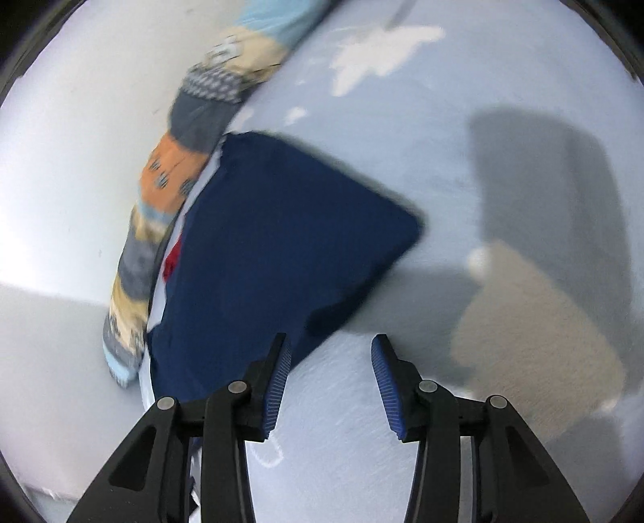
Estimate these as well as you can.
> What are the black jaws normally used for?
gripping and picking up objects
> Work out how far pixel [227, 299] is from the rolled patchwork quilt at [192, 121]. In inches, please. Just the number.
15.3
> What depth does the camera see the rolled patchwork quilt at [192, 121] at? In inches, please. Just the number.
14.2
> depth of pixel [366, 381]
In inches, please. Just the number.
4.8
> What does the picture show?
A black gripper is over a pale patterned sheet with a dark blue fabric item on it, next to a long multicoloured patchwork roll along a white wall.
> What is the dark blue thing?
a piece of folded fabric or a cushion
